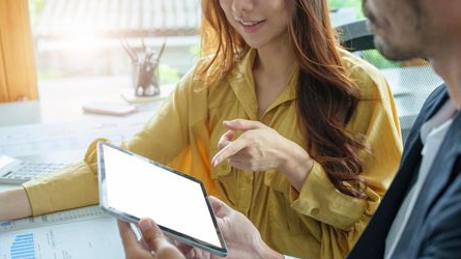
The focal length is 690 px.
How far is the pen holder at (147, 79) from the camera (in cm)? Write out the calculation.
Endpoints: (146, 60), (146, 97)
True span ≈ 12.5 cm
Apparent span = 97 - 60 = 37 px
Distance from the camera = focal length × true span / apparent span = 690 × 12.5 / 37 = 233.1 cm
